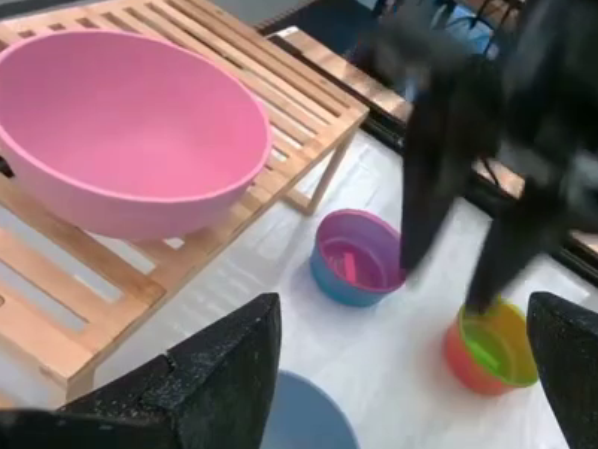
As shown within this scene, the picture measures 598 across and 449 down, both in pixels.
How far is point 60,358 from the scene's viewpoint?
0.832 feet

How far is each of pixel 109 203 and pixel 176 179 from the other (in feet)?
0.30

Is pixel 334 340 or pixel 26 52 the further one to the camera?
pixel 334 340

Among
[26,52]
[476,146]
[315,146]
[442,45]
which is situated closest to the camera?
[442,45]

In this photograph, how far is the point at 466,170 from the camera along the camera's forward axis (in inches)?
8.70

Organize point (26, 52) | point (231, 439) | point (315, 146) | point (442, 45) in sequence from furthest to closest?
1. point (315, 146)
2. point (26, 52)
3. point (442, 45)
4. point (231, 439)

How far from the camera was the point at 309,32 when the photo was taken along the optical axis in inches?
117.80

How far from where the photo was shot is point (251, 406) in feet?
0.28

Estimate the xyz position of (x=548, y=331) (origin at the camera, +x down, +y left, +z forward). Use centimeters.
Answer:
(2.1, -5.0, 9.0)

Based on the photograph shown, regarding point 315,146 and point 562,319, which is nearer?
point 562,319

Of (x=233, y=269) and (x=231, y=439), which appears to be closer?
(x=231, y=439)

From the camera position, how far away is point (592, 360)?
7.5 centimetres

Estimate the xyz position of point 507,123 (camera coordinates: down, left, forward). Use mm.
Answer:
(-44, -90, 200)

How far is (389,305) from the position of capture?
1.951 ft

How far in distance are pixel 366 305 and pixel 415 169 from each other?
1.175 ft

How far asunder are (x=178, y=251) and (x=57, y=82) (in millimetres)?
124

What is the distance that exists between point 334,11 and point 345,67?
104.62 inches

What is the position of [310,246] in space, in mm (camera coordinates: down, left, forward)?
(29, -17, 616)

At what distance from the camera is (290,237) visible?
61.4 cm

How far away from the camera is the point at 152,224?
0.930 ft

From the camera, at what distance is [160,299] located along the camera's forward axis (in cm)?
29.8

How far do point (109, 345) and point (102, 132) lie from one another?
0.481ft

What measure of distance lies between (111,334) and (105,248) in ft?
0.19
